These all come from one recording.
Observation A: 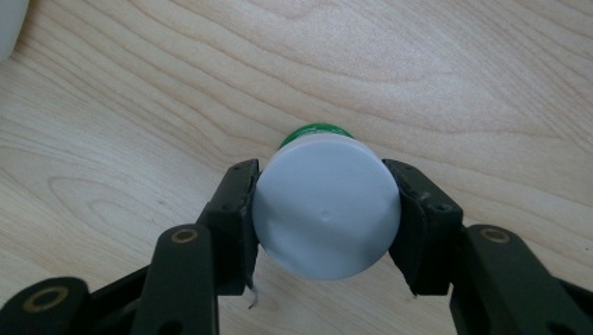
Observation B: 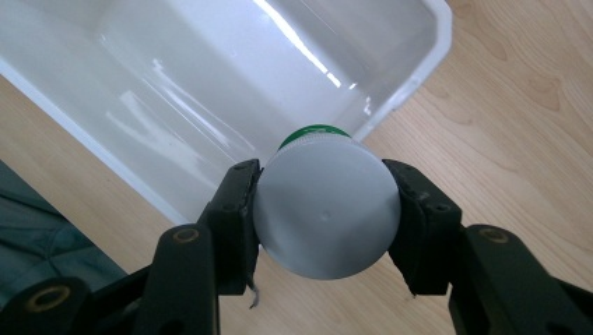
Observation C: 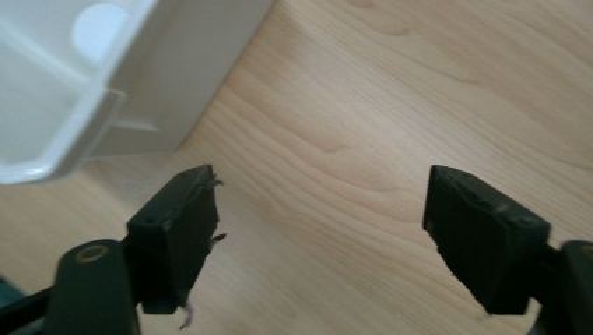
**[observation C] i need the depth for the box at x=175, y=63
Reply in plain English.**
Close to 15.1 cm.

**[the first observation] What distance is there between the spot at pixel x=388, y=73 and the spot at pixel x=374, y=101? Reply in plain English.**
About 1.2 cm.

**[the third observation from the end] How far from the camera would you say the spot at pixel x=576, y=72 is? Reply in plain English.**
Close to 11.8 cm.

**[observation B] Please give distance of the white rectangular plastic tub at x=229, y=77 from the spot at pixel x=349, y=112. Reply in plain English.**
Best guess: 11.3 cm.

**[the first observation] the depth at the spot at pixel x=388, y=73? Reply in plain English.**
The depth is 12.2 cm.

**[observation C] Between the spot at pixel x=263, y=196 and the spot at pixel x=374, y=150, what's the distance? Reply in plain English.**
Roughly 9.1 cm in a straight line.

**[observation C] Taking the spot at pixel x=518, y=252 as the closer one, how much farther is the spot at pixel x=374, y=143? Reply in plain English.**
16.5 cm behind.

